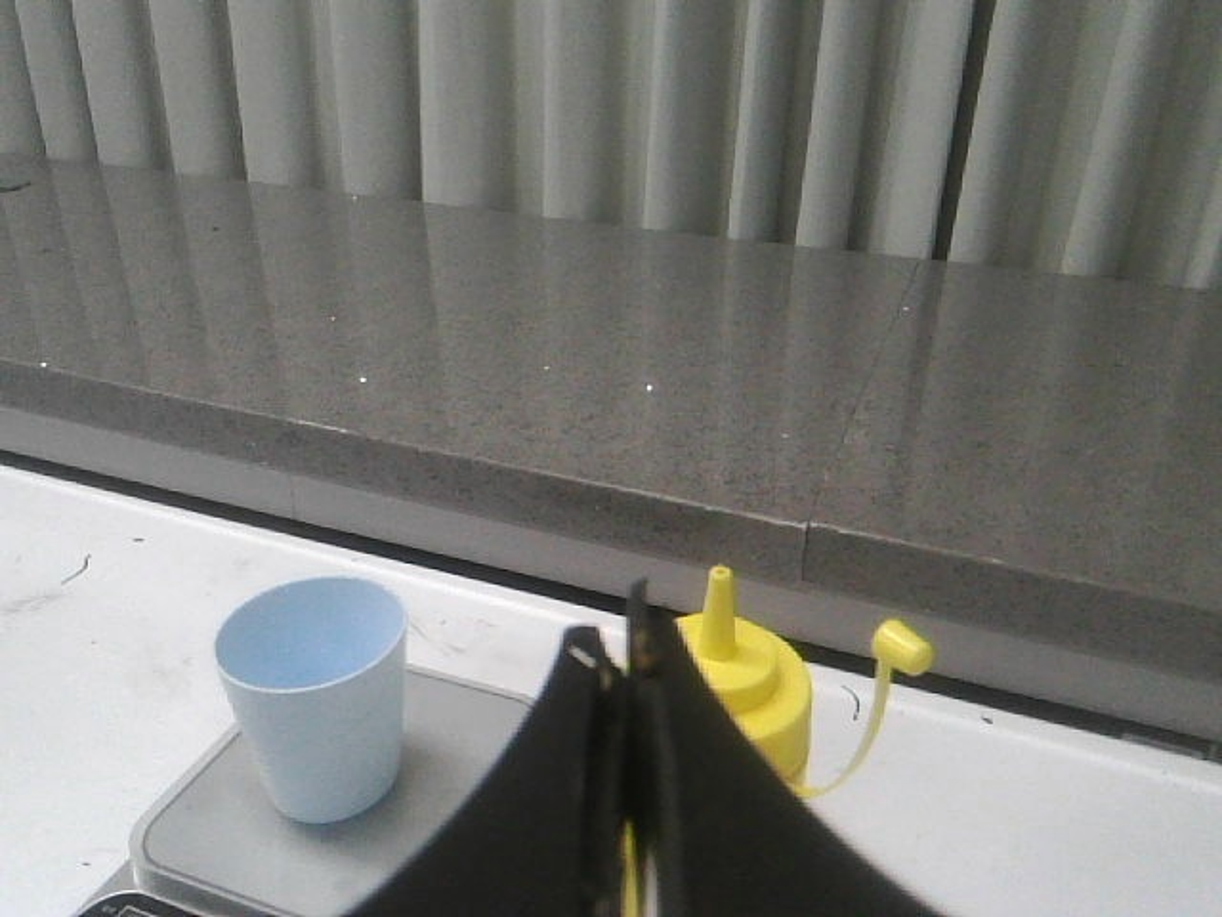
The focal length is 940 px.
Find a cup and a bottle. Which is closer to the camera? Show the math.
Cup: pixel (316, 694), depth ≈ 35.5 cm
Bottle: pixel (749, 694), depth ≈ 28.2 cm
Compare the depths: 28.2 < 35.5
Closer to the camera: bottle
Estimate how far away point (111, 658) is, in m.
0.555
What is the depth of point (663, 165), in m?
1.126
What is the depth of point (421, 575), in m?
0.637
